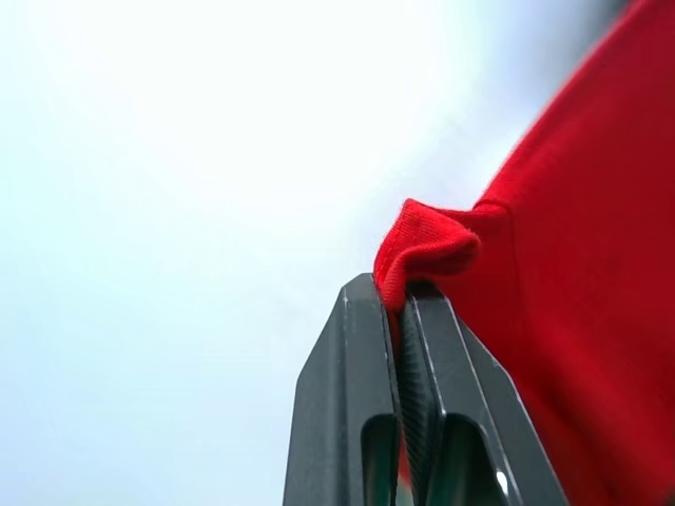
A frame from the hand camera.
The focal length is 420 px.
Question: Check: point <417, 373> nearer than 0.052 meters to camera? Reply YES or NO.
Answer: NO

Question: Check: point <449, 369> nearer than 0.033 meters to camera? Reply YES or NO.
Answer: NO

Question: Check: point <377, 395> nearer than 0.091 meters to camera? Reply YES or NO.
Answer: YES

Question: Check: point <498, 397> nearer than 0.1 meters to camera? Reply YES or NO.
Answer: YES

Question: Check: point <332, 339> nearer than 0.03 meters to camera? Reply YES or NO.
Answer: NO

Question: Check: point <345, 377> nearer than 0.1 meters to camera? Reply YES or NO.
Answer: YES

